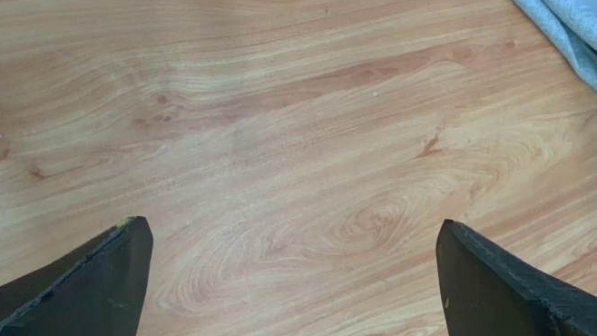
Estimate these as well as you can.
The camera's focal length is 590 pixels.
- depth of the spot at <117, 242>
(in millimeters) Answer in JSON.
- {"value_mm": 123}
- The spot at <98, 104>: less than 700 mm from camera? Answer in JSON.
- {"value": true}
- Next, the distance between the spot at <470, 125> and the spot at <301, 293>. (in millimeters) Answer in JSON.
- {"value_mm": 180}
- Work out how far the spot at <179, 4> is from the camera's viewpoint. (in millimeters) Answer in JSON.
- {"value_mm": 339}
- Which is at less depth: the spot at <489, 246> or the spot at <470, 125>? Answer in JSON.
- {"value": "spot at <489, 246>"}
- Measured from the camera, is the spot at <491, 141> farther than the spot at <301, 293>? Answer in JSON.
- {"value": true}
- Compute the norm of the vector from the spot at <179, 4> to the spot at <117, 242>. (in millimeters) Answer in JSON.
- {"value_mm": 245}
